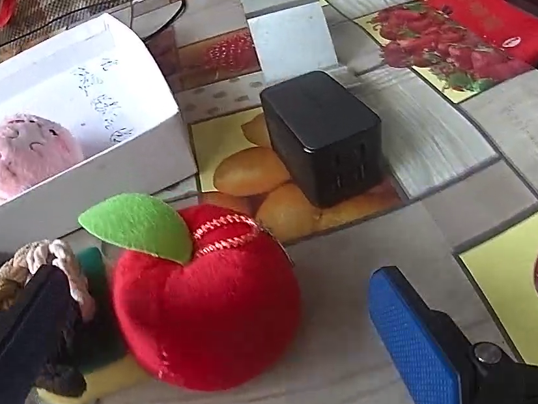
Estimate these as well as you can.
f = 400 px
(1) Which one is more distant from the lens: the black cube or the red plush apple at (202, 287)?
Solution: The black cube.
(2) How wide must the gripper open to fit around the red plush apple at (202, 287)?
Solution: 5.9 cm.
